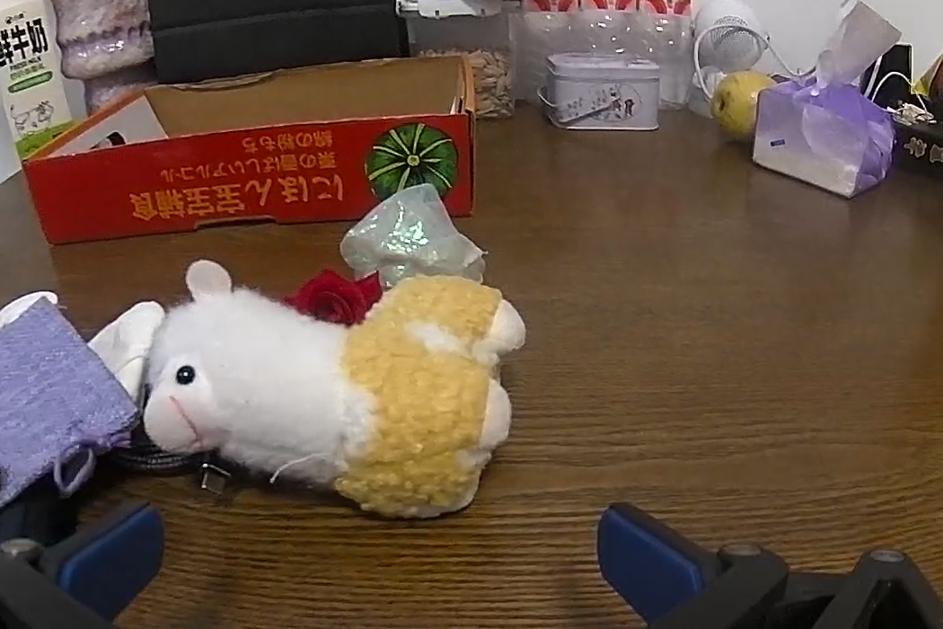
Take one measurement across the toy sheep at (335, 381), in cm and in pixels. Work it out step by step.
Actual span ≈ 11.9 cm
Edges: (149, 351), (510, 411)
Apparent span = √((510 − 149)² + (411 − 351)²) = 366 px
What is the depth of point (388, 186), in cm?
42.1
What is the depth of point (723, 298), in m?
0.325
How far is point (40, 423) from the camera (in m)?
0.216
